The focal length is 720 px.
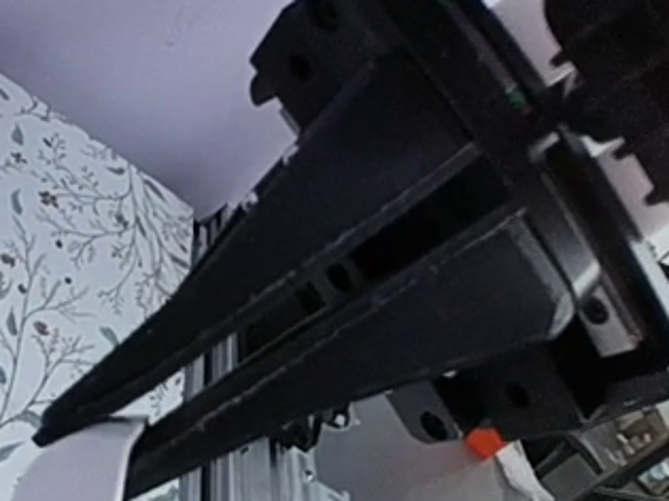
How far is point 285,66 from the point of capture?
146 millimetres

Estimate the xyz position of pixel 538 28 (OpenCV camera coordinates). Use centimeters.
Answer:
(4.0, -4.3, 13.3)

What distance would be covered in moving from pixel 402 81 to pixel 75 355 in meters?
0.378

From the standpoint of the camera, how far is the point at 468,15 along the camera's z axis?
0.415ft

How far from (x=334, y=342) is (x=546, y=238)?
0.039 metres

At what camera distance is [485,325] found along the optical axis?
0.360ft

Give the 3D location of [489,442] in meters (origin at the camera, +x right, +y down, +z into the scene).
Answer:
(0.193, 0.227, 0.850)

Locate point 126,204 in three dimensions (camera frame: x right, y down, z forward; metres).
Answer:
(-0.181, -0.041, 0.616)

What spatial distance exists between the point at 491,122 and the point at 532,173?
11 millimetres

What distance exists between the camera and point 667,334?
0.417ft

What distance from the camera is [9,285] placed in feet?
1.405

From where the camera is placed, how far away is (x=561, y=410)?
0.140 m

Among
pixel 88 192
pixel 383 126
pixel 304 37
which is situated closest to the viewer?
pixel 383 126

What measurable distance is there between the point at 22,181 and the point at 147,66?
0.702ft

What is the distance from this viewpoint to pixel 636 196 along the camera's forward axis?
0.132 metres

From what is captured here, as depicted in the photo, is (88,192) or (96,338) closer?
(96,338)

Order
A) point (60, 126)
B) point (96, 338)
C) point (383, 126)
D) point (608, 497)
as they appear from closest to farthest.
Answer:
point (383, 126) → point (96, 338) → point (60, 126) → point (608, 497)

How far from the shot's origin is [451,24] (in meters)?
0.122

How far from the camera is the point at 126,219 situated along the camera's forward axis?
598 mm

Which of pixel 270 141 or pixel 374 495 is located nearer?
pixel 374 495

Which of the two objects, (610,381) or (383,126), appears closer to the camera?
(383,126)

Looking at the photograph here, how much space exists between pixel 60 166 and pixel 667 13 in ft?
1.883

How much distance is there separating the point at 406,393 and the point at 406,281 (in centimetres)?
5.8
